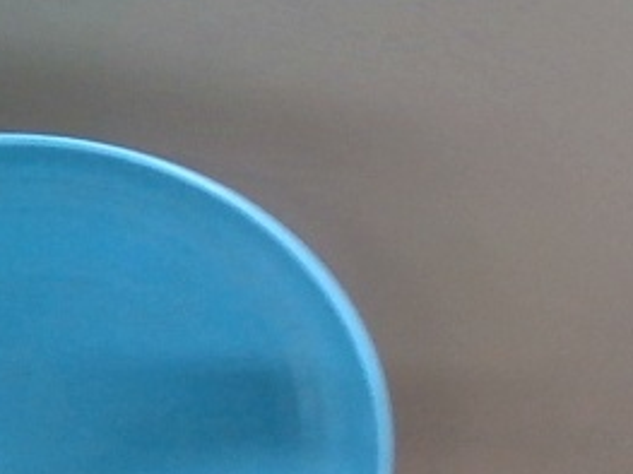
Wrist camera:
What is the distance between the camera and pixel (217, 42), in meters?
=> 0.276 metres
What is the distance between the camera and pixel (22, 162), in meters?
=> 0.255 metres
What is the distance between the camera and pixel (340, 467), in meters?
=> 0.293 metres
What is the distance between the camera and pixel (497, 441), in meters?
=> 0.327 metres
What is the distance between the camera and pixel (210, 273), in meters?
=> 0.277 metres
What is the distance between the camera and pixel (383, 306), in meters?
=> 0.305 metres
